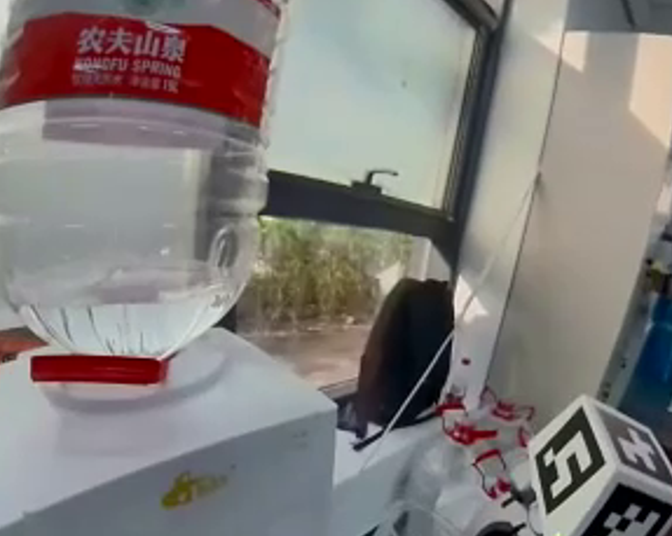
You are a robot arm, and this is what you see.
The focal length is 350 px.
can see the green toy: no
front-most of the surface at <305, 258>, the surface at <647, 403>: the surface at <305, 258>
depth to the dispenser seen at <153, 473>: 8 inches
